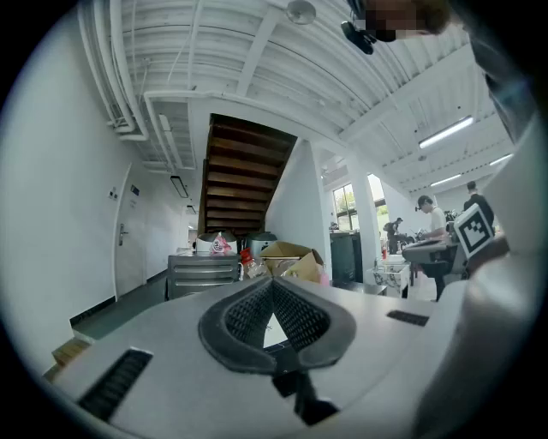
1. What depth does the camera see the spot at (282, 243) at? Use a full sentence.
The spot at (282, 243) has a depth from the camera of 1.36 meters.
2. How far back from the spot at (259, 166) is the spot at (331, 203) along the optical axis? Use a full sentence.
The depth of the spot at (331, 203) minus the depth of the spot at (259, 166) comes out to 2.06 meters.
3. Tell me the distance from the viewpoint to the spot at (366, 274). Use a full sentence.
The spot at (366, 274) has a depth from the camera of 1.28 meters.
4. Depth estimate for the spot at (241, 254), please. Use a full sentence.
Looking through the camera, the spot at (241, 254) is about 1.09 meters away.
5. Figure out the depth difference between the spot at (353, 219) and the closer spot at (352, 274)
Use a full sentence.
The distance from the camera to the spot at (353, 219) exceeds that to the spot at (352, 274) by 1.97 meters.
6. How far apart, point to point, are the spot at (353, 219) and the spot at (366, 274)? Use a full sentence.
The distance of the spot at (353, 219) from the spot at (366, 274) is about 2.68 meters.
7. distance the spot at (282, 243) and the spot at (241, 254)
Use a full sentence.
The 3D distance between the spot at (282, 243) and the spot at (241, 254) comes to 0.46 meters.
8. How far do you reckon the spot at (331, 203) is from the spot at (259, 166)? Use a full sentence.
Going straight from the spot at (331, 203) to the spot at (259, 166) covers 3.06 meters.
